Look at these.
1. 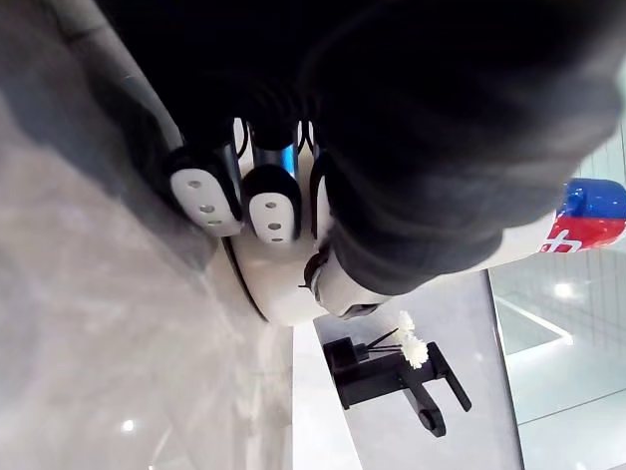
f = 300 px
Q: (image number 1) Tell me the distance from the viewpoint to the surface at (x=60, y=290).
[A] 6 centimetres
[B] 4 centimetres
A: A
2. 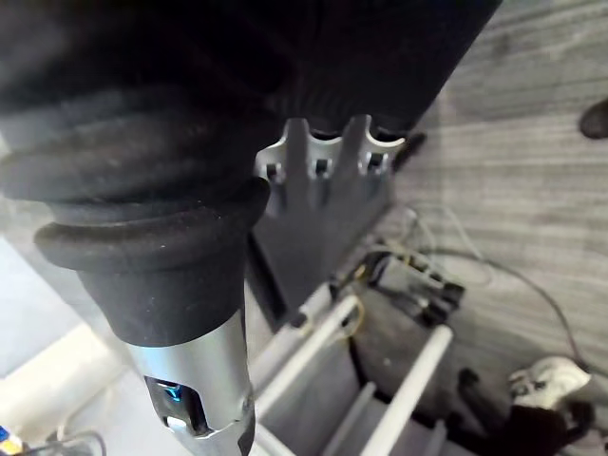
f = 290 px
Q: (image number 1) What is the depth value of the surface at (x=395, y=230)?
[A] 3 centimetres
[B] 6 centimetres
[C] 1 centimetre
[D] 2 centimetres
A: B
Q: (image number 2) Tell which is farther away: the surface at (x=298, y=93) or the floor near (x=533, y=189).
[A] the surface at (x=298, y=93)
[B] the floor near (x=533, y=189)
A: B
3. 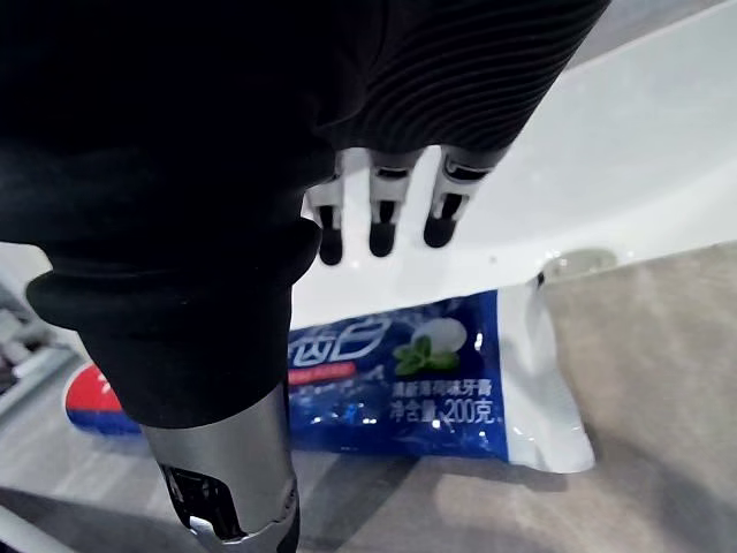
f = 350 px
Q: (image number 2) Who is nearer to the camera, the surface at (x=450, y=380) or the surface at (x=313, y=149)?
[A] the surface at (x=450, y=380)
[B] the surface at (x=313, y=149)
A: B
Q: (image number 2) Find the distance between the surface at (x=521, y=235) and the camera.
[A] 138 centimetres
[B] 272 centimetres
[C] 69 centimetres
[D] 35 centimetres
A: C
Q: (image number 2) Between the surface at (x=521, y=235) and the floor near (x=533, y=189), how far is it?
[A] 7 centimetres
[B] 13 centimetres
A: B
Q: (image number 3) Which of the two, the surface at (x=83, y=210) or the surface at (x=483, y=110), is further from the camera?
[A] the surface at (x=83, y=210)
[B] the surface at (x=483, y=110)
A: B
